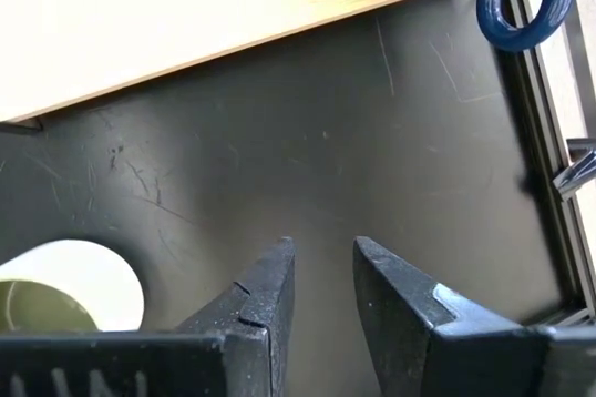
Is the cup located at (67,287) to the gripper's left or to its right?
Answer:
left
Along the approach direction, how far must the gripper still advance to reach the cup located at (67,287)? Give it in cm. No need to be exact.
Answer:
7 cm
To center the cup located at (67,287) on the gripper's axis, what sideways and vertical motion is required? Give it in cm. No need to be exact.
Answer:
14 cm left / 6 cm down
